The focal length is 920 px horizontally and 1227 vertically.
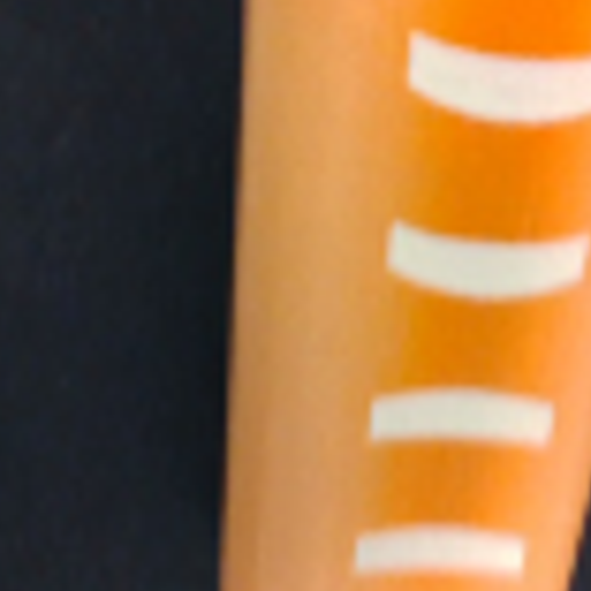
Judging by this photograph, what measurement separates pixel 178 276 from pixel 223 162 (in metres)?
0.014

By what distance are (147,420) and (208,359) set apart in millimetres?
12

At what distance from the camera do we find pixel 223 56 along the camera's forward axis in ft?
0.378

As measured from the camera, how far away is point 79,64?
117 mm

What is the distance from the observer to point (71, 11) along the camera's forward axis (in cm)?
11.5

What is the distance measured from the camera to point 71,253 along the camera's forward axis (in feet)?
0.411

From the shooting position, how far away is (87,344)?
12.9cm

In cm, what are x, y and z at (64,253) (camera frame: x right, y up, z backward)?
(-3.1, 0.4, -12.5)

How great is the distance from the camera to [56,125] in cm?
12.0

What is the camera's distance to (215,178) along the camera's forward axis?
121mm

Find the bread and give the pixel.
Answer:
(503, 215)

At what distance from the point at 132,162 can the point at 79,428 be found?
1.25 inches

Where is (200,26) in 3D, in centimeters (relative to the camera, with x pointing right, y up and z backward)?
(-1.2, 2.5, -11.4)

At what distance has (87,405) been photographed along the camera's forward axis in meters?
0.133
